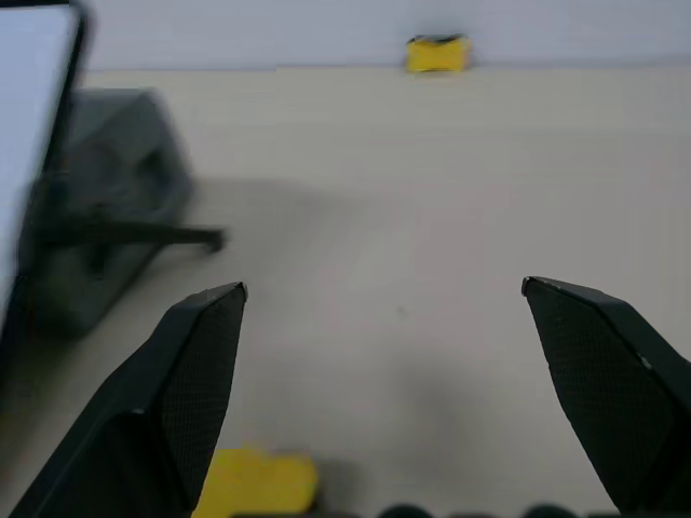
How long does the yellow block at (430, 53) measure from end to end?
2.6 inches.
